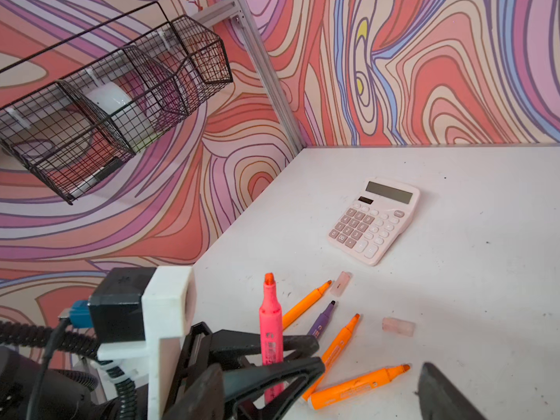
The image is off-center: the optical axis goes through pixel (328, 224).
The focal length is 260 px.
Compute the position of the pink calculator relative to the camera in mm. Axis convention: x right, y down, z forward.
(105, -18, 452)

